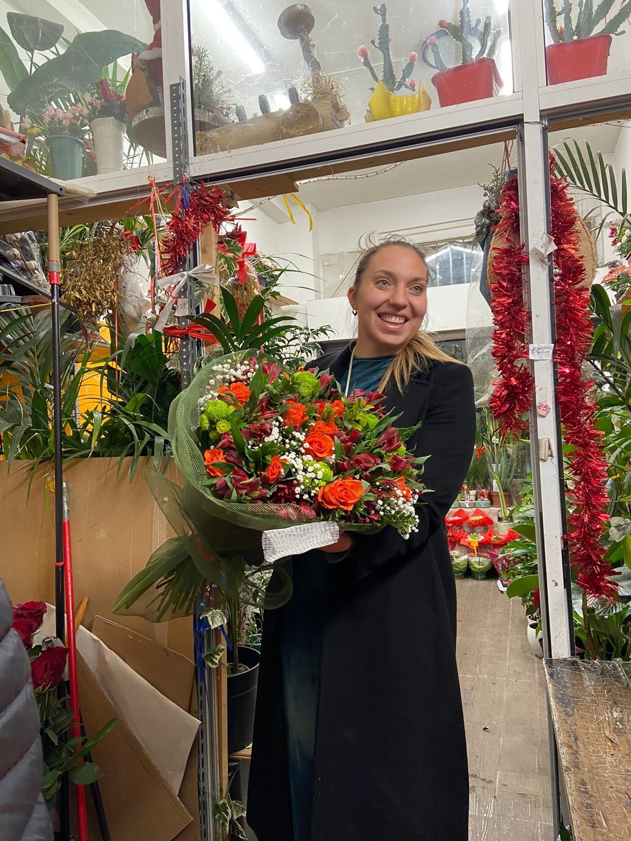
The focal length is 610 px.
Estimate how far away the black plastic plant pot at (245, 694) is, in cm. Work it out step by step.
Opposite edges: (245, 646), (235, 752)
True size ≈ 39.3 cm
Apparent size = √((245 − 235)² + (752 − 646)²) = 106 px
Distance = focal length × true size / apparent size = 610 × 39.3 / 106 = 226.2 cm
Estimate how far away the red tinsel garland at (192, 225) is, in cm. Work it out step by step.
Opposite edges: (161, 254), (225, 192)
True size ≈ 25.3 cm
Apparent size = √((225 − 161)² + (254 − 192)²) = 89 px
Distance = focal length × true size / apparent size = 610 × 25.3 / 89 = 173.4 cm
